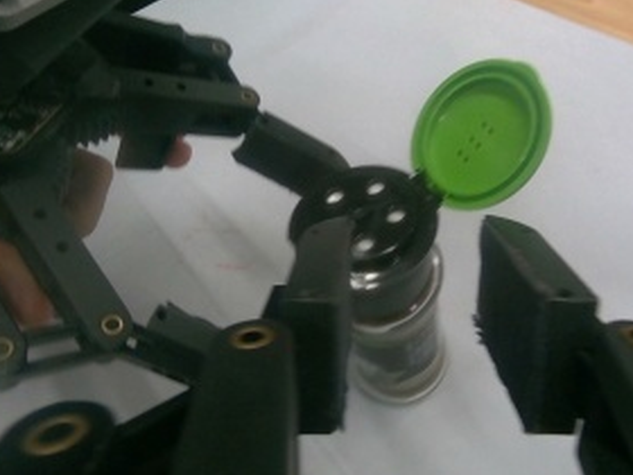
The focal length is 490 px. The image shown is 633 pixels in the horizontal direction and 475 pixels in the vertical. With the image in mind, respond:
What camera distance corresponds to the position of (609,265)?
21.2 cm

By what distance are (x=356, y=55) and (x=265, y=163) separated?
0.198 metres

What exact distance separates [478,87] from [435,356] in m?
0.101

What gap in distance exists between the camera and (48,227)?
124mm

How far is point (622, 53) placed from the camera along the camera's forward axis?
28.6 cm

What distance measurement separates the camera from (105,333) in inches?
4.74

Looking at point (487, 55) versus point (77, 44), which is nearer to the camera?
point (77, 44)

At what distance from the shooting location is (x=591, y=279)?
0.211 m

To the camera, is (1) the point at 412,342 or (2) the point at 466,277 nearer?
(1) the point at 412,342

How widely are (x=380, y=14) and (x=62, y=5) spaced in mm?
306

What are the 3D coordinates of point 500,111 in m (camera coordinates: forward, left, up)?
(0.123, -0.048, 0.033)

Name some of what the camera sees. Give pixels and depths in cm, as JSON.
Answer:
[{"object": "jar", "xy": [403, 324], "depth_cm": 14.4}]

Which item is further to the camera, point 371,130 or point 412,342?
point 371,130

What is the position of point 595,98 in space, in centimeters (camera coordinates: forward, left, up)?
(27.0, -16.4, 8.2)

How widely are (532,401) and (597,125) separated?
240 millimetres

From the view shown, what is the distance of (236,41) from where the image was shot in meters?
0.386

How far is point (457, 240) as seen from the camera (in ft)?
0.785

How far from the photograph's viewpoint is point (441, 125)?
13.4cm
